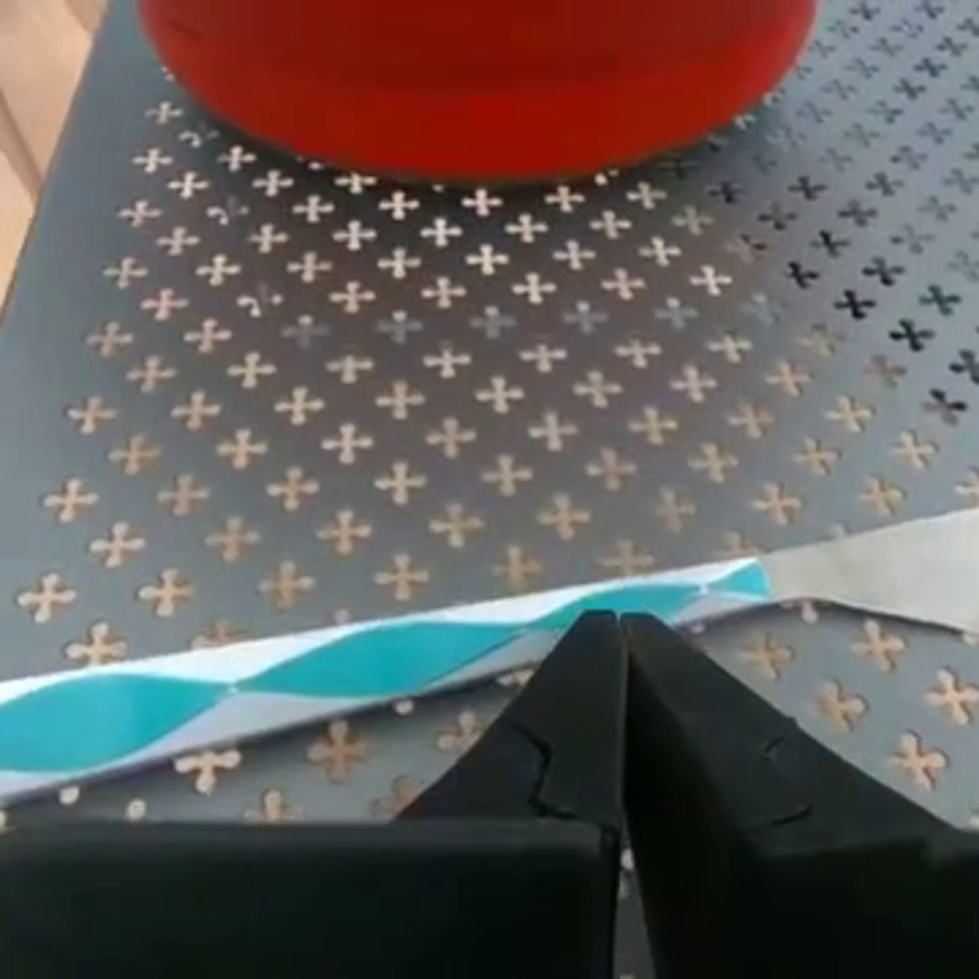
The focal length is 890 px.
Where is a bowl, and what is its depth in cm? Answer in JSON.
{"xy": [474, 77], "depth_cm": 14.7}
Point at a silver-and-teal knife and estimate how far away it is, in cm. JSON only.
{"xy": [398, 662], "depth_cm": 11.5}
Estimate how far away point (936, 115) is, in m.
0.19
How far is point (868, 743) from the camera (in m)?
0.11
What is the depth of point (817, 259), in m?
0.17
